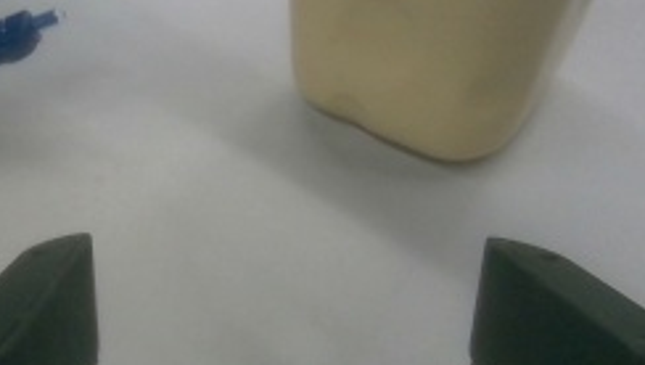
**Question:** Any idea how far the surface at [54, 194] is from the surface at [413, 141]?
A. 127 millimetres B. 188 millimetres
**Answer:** A

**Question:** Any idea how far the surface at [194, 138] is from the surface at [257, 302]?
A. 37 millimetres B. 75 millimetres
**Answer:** B

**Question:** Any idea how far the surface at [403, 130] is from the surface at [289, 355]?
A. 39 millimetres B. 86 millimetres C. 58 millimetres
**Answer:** B

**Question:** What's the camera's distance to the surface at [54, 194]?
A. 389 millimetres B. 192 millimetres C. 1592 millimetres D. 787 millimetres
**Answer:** B

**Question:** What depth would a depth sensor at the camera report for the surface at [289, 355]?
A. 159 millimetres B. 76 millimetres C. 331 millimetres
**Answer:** A

